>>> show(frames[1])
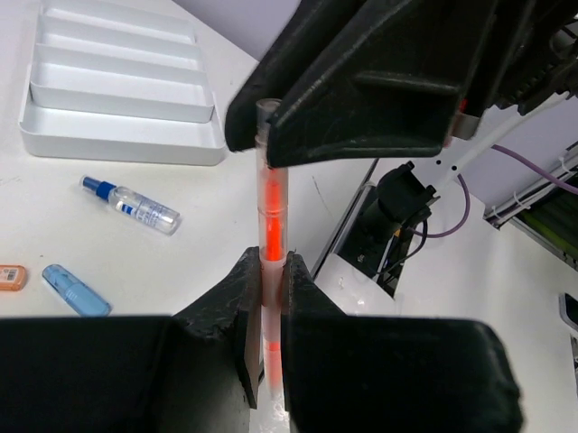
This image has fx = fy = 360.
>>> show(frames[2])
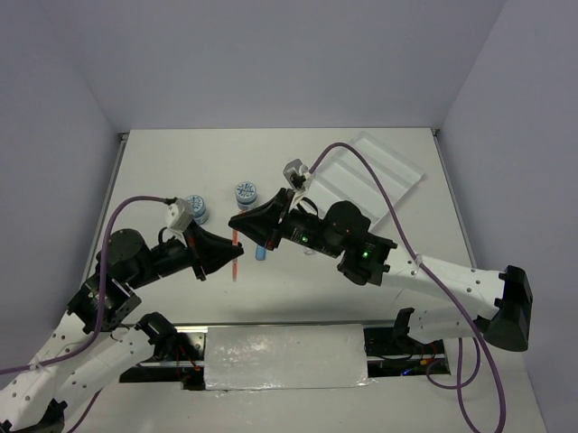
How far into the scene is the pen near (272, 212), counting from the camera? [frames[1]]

11.0 centimeters

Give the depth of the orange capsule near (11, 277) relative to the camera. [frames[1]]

36.8 centimeters

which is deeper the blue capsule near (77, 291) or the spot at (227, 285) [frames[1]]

The blue capsule near (77, 291)

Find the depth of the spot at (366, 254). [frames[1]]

59.1 centimeters

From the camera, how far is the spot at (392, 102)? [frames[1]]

11.9 centimeters

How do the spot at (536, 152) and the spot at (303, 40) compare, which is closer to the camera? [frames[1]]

The spot at (303, 40)

